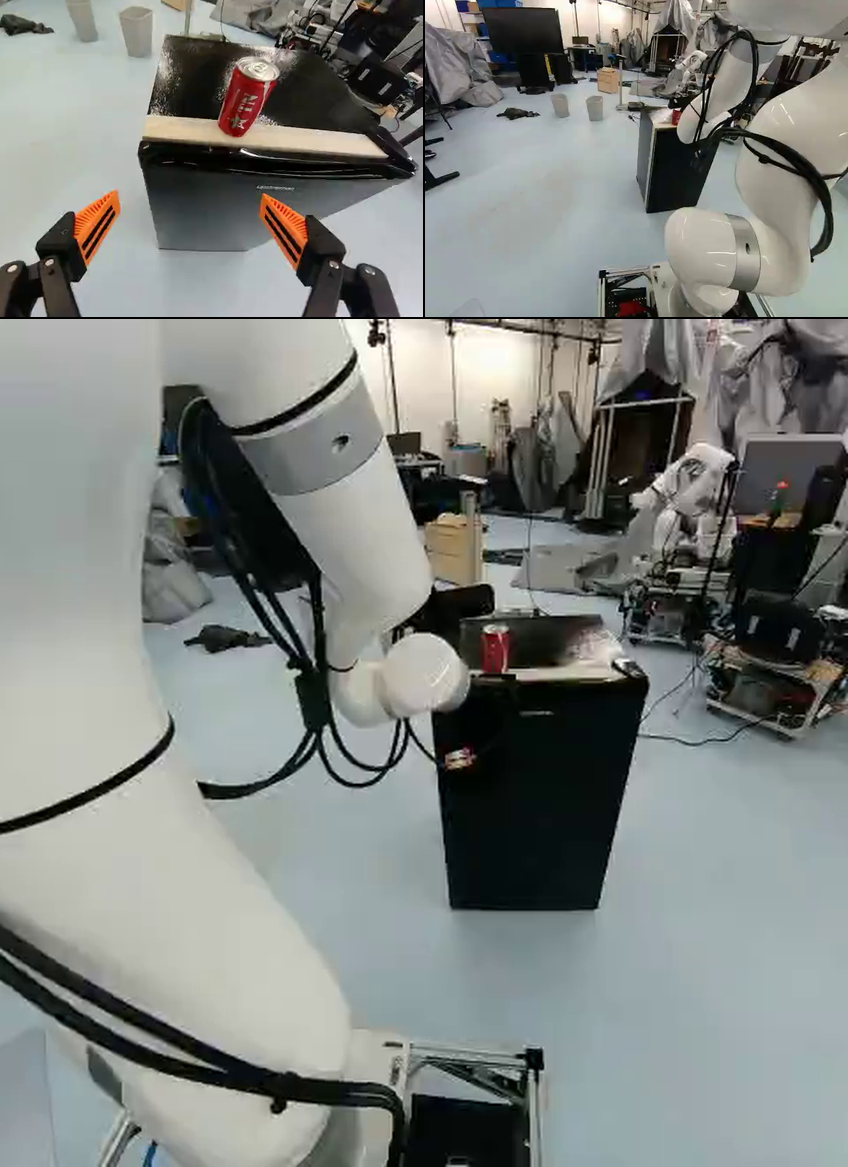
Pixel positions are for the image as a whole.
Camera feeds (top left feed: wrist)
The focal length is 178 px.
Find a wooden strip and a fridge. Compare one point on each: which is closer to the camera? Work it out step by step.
Wooden strip: at (318, 142), depth ~ 30.9 cm
Fridge: at (203, 221), depth ~ 50.1 cm
Comparison: 30.9 < 50.1
Answer: wooden strip
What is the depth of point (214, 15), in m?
2.97
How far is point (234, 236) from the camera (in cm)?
65.7
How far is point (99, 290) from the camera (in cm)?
76.8
